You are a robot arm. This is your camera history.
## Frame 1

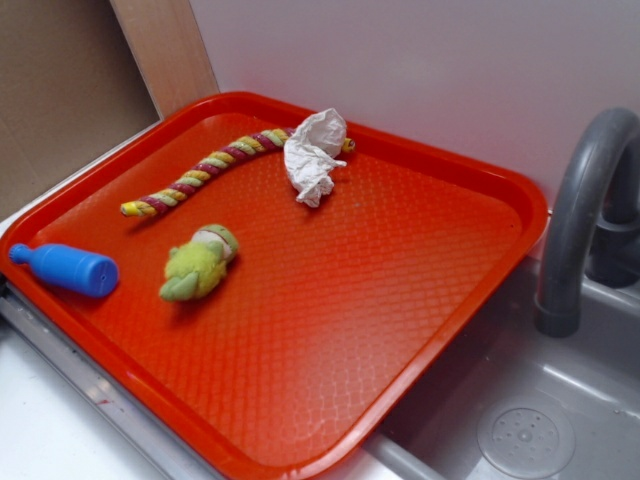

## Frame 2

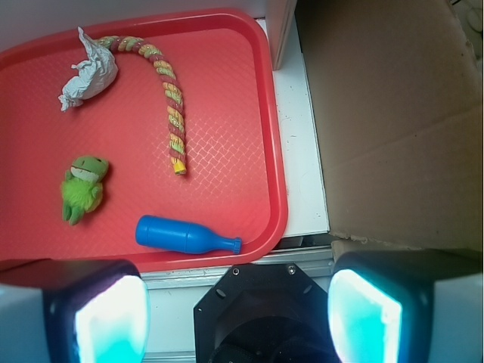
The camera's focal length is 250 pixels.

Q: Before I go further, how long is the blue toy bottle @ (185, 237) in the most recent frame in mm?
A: 112 millimetres
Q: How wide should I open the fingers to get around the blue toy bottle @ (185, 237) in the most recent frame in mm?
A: 33 millimetres
